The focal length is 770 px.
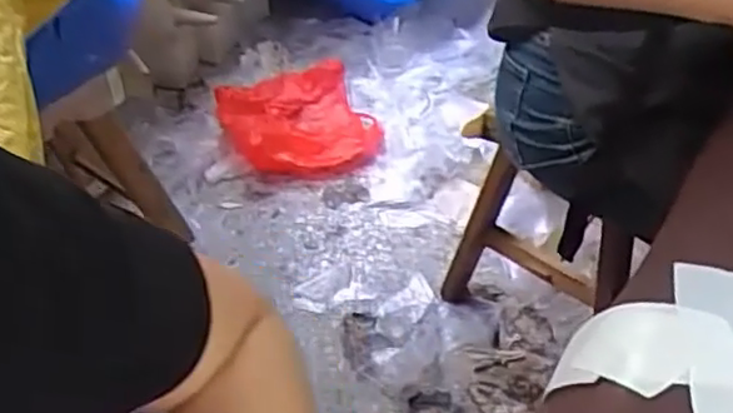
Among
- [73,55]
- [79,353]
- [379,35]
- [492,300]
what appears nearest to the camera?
[79,353]

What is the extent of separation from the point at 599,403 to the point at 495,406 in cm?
77.2

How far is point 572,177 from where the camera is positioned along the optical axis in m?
0.818

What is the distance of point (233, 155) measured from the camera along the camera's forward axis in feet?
4.979

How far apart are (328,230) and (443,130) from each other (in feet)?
1.058

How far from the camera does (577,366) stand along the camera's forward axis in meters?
0.458

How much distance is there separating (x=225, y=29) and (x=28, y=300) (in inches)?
53.36

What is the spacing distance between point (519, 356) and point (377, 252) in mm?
317

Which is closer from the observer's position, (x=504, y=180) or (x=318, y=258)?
(x=504, y=180)

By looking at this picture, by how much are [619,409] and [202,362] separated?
229 millimetres

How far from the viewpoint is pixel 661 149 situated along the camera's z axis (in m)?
0.762

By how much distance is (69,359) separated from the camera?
339 mm

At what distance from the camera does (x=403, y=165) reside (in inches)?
58.44

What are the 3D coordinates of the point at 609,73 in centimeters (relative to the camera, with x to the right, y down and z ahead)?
(23.7, -13.0, 75.5)

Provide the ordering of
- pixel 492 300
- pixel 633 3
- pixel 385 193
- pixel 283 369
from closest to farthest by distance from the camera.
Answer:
1. pixel 283 369
2. pixel 633 3
3. pixel 492 300
4. pixel 385 193

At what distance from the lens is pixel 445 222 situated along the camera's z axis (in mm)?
1410

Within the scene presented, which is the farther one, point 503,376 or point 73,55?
point 503,376

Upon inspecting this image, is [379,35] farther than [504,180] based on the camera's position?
Yes

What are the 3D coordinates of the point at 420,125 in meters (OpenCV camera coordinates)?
(0.109, -0.161, 1.545)

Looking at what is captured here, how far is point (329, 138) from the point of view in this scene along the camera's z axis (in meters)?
1.529

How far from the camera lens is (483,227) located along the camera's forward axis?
1187 millimetres

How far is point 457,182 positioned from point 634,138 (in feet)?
2.346

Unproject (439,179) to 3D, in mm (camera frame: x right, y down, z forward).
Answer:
(139, -51, 1468)
